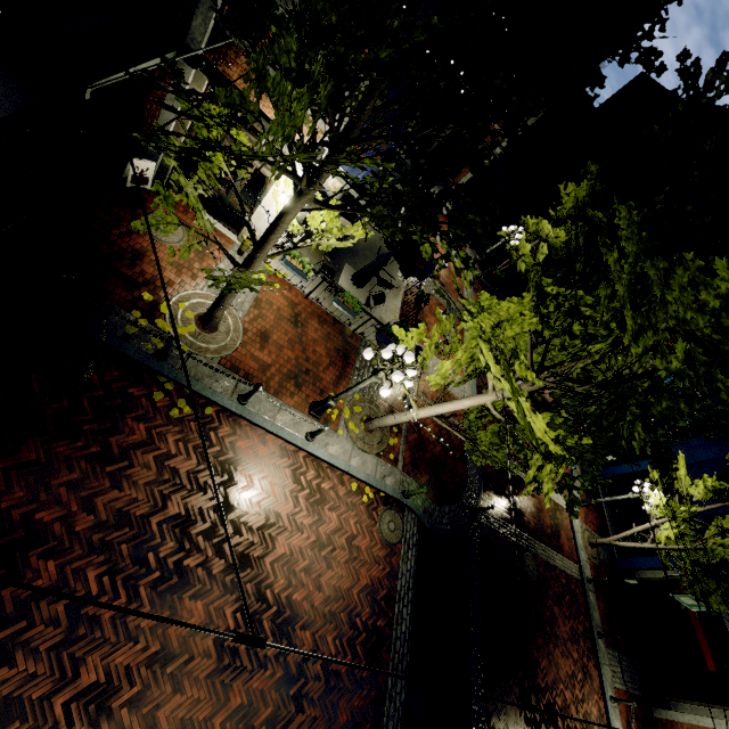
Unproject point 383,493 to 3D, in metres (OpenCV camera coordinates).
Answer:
(0.55, 3.80, 10.71)

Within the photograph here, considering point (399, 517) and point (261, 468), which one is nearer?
point (261, 468)

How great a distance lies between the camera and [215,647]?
6.62 metres

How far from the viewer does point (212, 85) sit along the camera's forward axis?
8023mm

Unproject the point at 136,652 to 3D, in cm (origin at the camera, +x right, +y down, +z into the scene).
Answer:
(-370, 466, 590)

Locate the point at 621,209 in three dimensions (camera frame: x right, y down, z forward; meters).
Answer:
(3.22, -1.95, 4.57)

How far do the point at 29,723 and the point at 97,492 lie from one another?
3.00m

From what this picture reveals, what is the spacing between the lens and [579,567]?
16609 mm

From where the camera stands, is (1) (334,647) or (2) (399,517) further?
(2) (399,517)

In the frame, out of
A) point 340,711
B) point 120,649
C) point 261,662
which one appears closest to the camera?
point 120,649

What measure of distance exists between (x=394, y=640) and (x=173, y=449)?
708 cm

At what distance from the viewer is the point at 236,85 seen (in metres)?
7.81

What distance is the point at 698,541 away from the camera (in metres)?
15.1

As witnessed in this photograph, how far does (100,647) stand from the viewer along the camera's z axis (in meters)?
5.66

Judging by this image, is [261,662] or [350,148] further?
[261,662]

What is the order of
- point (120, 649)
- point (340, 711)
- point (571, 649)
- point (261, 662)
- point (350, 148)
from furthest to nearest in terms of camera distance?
point (571, 649), point (340, 711), point (261, 662), point (120, 649), point (350, 148)

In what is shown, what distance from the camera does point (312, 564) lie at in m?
8.45

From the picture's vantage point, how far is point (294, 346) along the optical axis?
10.6 meters

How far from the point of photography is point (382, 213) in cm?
545

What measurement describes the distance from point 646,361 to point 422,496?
27.7ft

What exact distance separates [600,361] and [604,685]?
52.1 ft

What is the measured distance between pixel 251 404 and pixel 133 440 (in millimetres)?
2544

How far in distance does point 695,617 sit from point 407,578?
14397 mm
